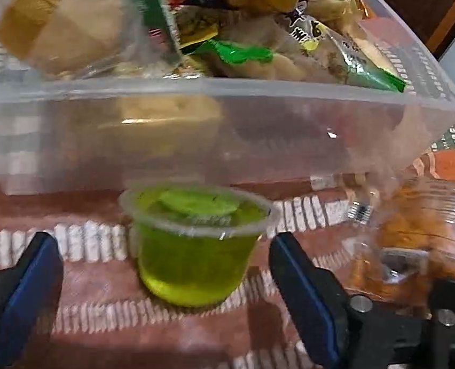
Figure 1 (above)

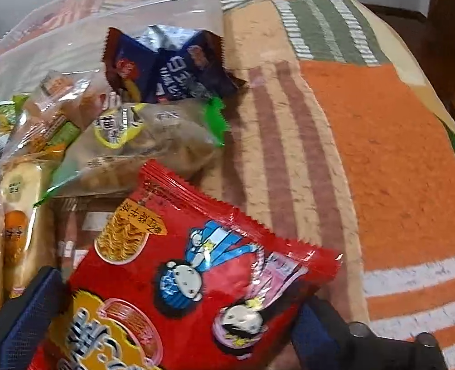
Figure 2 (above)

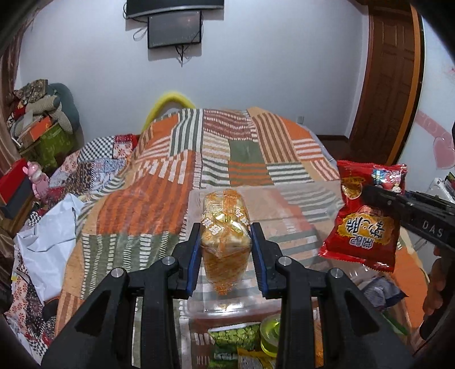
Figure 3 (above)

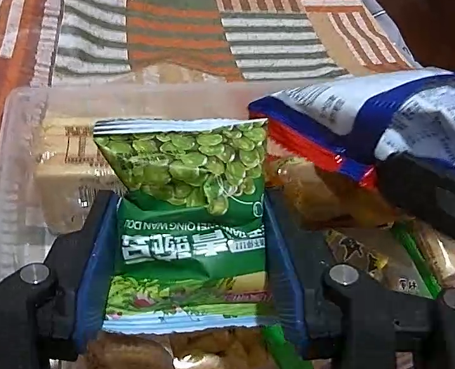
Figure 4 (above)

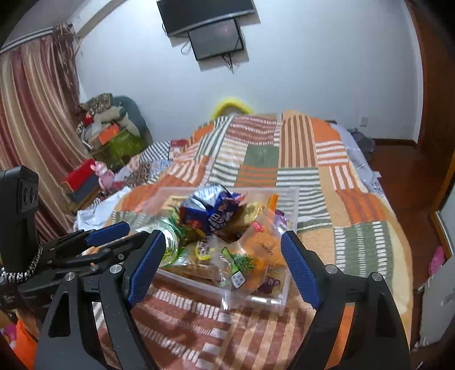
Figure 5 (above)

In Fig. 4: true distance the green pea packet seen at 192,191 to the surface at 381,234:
11.3 cm.
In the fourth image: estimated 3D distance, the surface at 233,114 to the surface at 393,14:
181.8 cm.
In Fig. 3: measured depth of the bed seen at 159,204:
28.5 cm.
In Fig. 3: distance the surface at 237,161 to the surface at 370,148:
193.9 cm.
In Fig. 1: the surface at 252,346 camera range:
12.2 cm.
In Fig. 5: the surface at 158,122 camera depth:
159.2 cm.
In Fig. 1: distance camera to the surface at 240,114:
11.0 cm.
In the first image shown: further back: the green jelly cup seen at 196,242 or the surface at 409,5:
The surface at 409,5.
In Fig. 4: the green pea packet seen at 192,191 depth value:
10.5 cm.
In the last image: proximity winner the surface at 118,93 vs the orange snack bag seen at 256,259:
The orange snack bag seen at 256,259.
